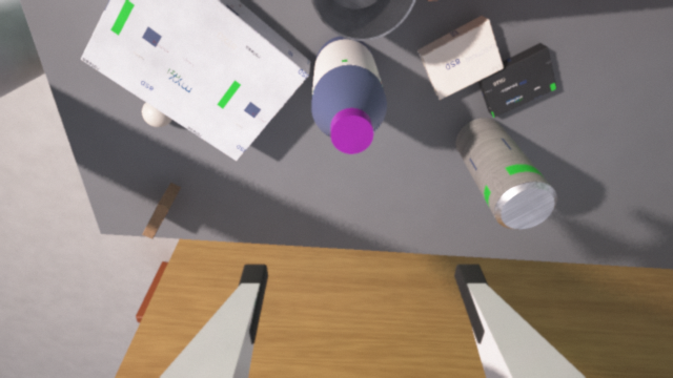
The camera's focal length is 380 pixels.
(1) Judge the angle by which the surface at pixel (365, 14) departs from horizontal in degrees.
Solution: 85°
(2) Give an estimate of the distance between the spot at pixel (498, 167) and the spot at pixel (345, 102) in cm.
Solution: 17 centimeters
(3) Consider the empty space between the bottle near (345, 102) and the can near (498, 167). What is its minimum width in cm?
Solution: 12 centimeters
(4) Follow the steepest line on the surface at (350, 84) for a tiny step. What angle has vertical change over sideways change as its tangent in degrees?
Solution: 61°
